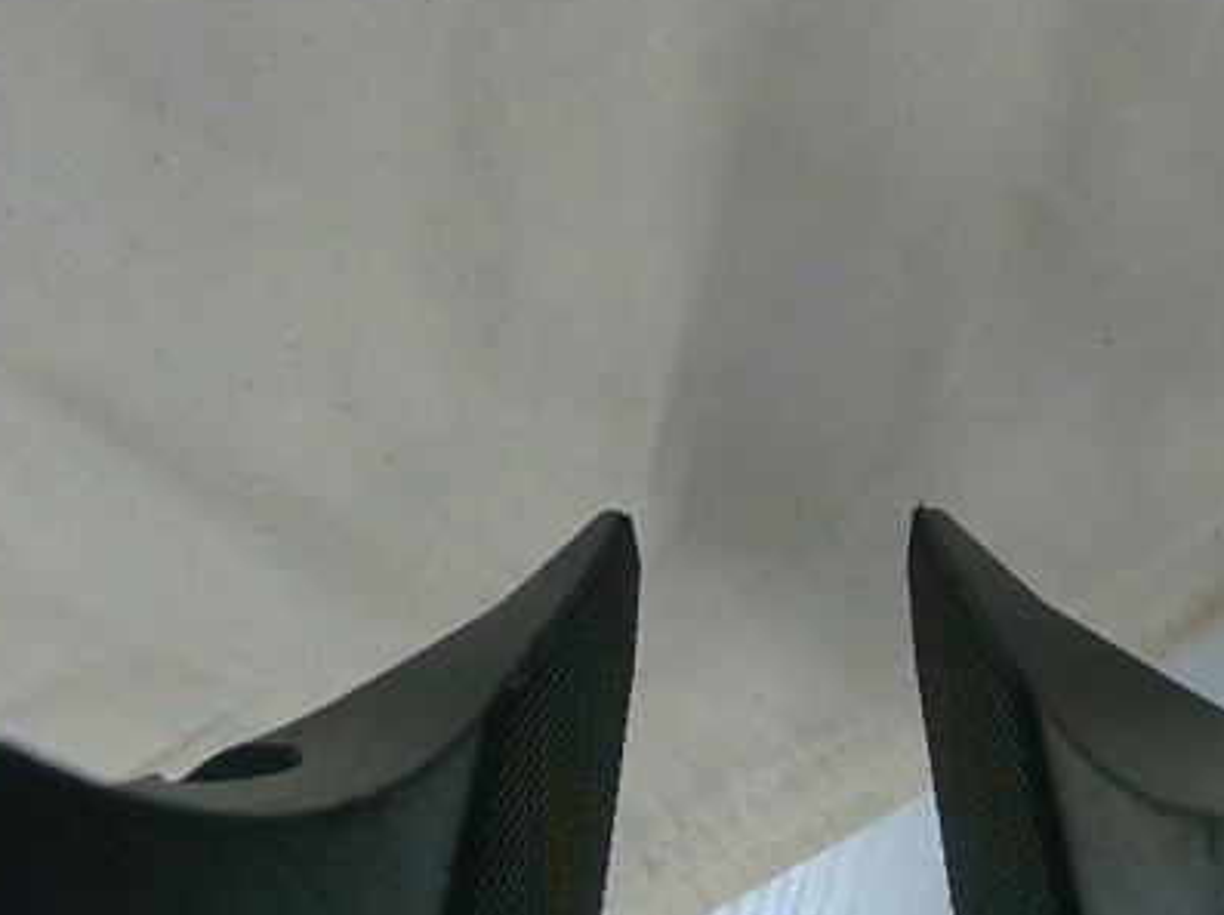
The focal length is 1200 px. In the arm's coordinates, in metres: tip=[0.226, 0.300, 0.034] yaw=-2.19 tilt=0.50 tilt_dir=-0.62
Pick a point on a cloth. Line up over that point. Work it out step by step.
Cloth: pixel (420, 112)
Going straight down, the gripper lands at: (774, 498)
Gap right in the image ≈ -0.042 m
Gap up in the image ≈ 0.052 m
Image right, in the arm's axes = (cos(yaw), sin(yaw)) = (cos(-2.19), sin(-2.19)) = (-0.580, -0.814)
Image up, in the arm's axes = (-sin(yaw), cos(yaw)) = (0.814, -0.580)
Move = gap right × image right + gap up × image up = -0.042 × (-0.580, -0.814) + 0.052 × (0.814, -0.580) = (0.067, 0.004) m
New position = tip + move = (0.226, 0.300) + (0.067, 0.004) = (0.293, 0.304) m
Distance to move = √(0.067² + 0.004²) = 0.067 m
Already lined up (within 0.02 m)? 0.067 ≥ 0.02, so no
